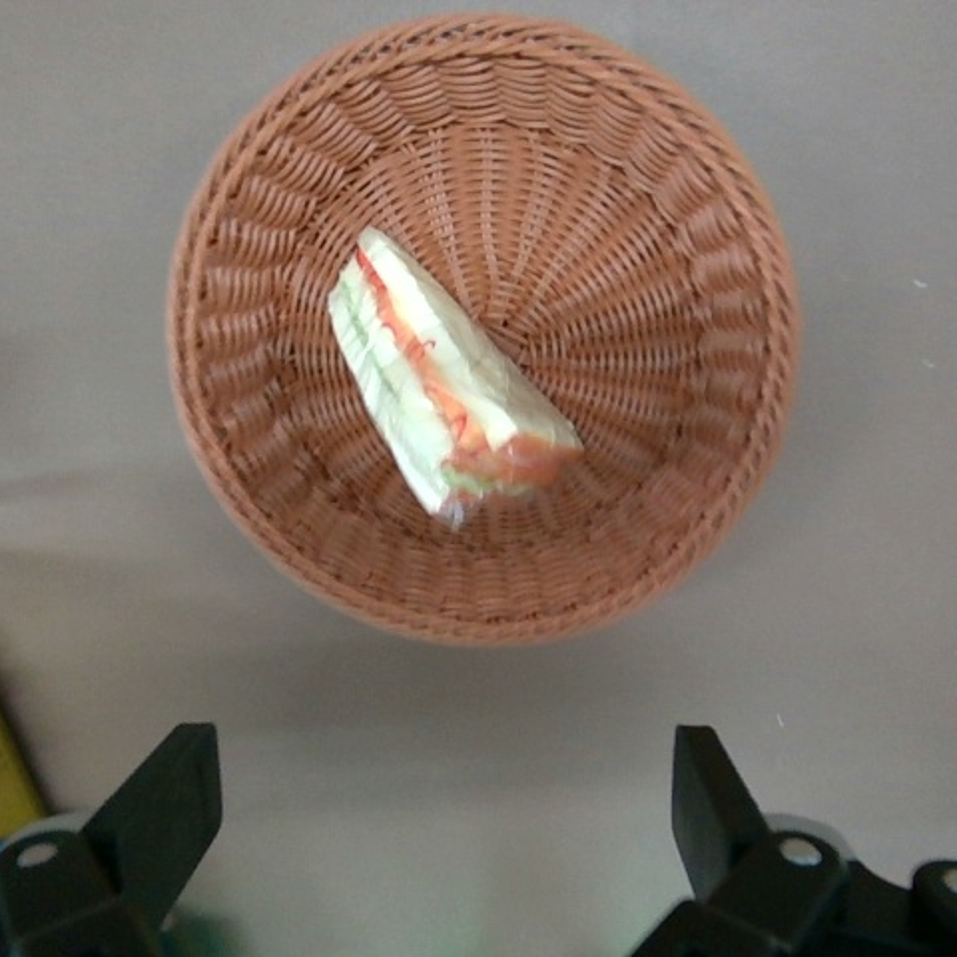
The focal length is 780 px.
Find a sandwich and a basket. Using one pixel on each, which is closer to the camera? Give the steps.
Sandwich: at (447, 389), depth ~ 31.3 cm
Basket: at (704, 200), depth ~ 34.8 cm
Depths: 31.3 < 34.8
Closer: sandwich
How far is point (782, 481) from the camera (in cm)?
43.7
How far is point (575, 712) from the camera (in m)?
0.496
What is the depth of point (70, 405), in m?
0.429
